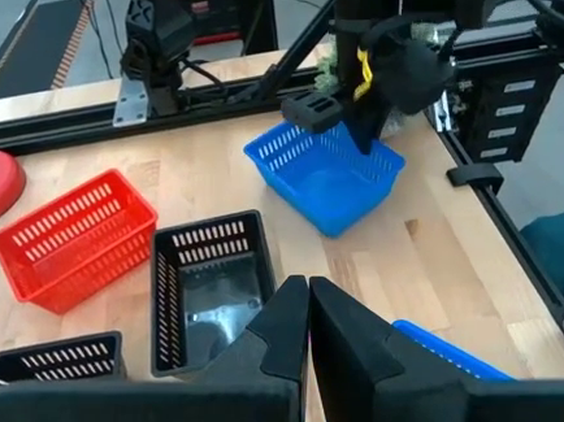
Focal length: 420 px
TCP lateral offset to the black basket at (212, 278) = 7 centimeters left
the blue basket at (334, 182) horizontal side vs hand = Right
axial distance tip to the red basket at (77, 243) = 36 centimeters
